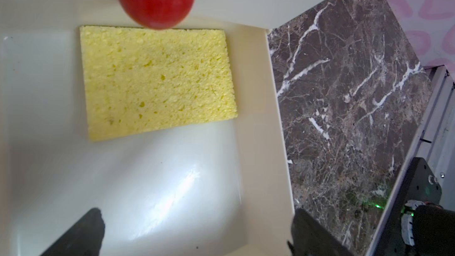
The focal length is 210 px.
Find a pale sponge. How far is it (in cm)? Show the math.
Position in the image: (158, 78)
Opposite edges: (84, 83), (230, 70)
Apparent size = √((230 - 84)² + (83 - 70)²) = 147 px
True size ≈ 11.7 cm
Depth = focal length × true size / apparent size = 210 × 11.7 / 147 = 16.7 cm
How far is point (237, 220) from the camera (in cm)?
20.1
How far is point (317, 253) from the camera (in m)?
0.076
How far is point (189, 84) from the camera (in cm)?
17.4
